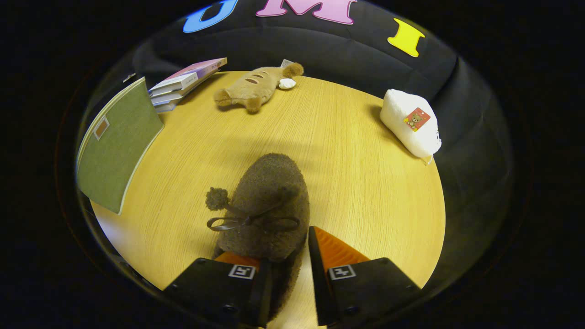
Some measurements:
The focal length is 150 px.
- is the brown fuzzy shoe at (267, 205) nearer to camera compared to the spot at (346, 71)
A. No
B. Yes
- B. Yes
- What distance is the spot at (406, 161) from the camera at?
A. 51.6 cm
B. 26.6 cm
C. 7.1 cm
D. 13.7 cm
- B. 26.6 cm
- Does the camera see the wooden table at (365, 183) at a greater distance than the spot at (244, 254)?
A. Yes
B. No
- A. Yes
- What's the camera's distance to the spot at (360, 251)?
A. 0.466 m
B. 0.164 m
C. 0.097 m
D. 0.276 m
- B. 0.164 m
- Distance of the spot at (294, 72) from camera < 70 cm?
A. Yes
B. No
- A. Yes
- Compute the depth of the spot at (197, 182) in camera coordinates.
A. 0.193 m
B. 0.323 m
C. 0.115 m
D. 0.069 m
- A. 0.193 m
